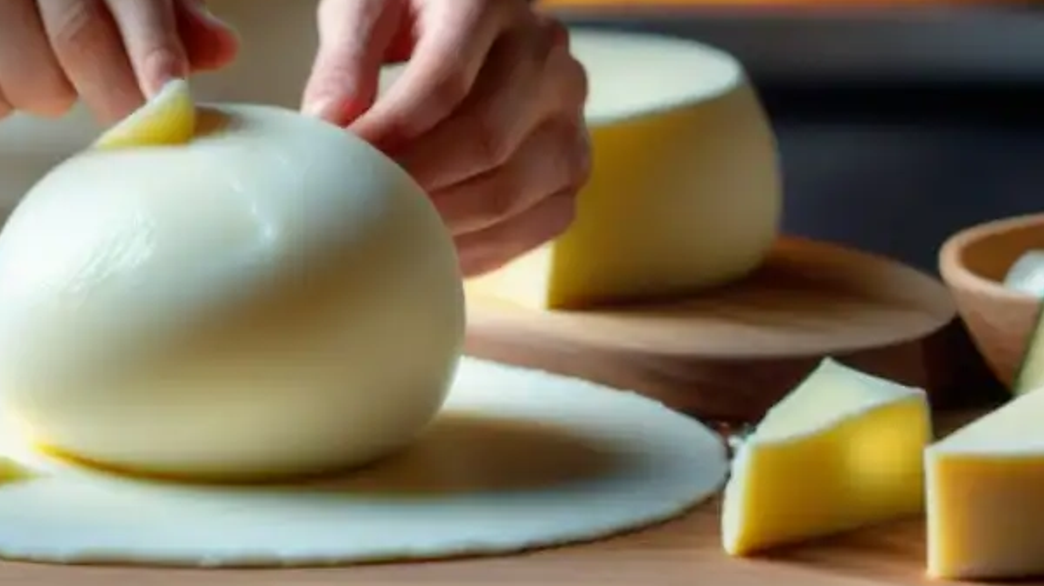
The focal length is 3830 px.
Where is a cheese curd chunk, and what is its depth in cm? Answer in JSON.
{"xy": [223, 303], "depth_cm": 124.4}
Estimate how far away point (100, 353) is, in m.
1.247
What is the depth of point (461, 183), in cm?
141.9
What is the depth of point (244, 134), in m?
1.302
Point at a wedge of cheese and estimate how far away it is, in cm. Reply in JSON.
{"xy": [658, 179], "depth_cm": 149.6}
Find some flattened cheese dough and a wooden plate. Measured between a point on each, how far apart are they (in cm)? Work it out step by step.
Flattened cheese dough: pixel (94, 515), depth ≈ 122.3 cm
Wooden plate: pixel (745, 331), depth ≈ 145.6 cm
Gap across the image ≈ 24.4 cm
Depth gap = 145.6 - 122.3 = 23.3 cm
Distance = √(gap across the image² + depth gap²) = √(24.4² + 23.3²) = 33.7 cm
